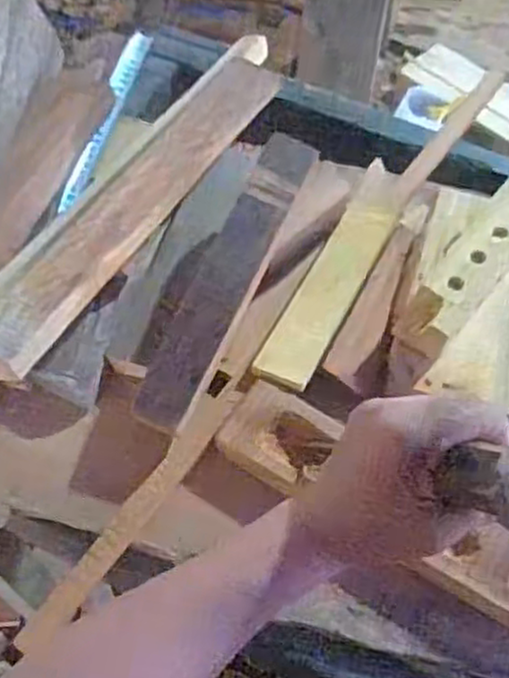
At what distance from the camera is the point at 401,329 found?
1.766ft

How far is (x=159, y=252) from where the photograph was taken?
1.965 ft

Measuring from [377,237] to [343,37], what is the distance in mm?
1075

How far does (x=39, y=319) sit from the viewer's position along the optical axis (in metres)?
0.47

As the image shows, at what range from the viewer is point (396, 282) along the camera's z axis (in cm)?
58.9

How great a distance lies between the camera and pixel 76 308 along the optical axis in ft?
1.61

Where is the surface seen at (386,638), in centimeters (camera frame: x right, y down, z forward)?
(8.6, 19.5, 44.3)

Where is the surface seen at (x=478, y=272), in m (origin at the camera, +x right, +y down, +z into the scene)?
(0.165, -0.046, 0.542)

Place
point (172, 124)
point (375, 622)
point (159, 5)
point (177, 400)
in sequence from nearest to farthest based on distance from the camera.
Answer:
point (375, 622) < point (177, 400) < point (172, 124) < point (159, 5)

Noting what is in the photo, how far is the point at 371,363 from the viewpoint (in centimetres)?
55.0

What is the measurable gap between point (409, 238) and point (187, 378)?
0.778 feet

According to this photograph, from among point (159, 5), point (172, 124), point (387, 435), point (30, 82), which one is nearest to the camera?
point (387, 435)

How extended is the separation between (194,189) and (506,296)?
0.27 metres

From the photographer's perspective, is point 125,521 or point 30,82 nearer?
point 125,521

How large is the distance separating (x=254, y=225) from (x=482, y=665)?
13.46 inches

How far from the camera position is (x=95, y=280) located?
506mm

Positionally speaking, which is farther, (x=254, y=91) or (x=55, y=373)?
(x=254, y=91)

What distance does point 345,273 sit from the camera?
590mm

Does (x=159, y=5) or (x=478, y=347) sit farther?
(x=159, y=5)

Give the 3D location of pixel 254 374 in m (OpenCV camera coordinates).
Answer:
(0.000, 0.029, 0.534)

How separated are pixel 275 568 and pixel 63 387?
0.24m

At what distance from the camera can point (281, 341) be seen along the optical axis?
0.55 m

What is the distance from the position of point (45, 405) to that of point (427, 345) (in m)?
0.28
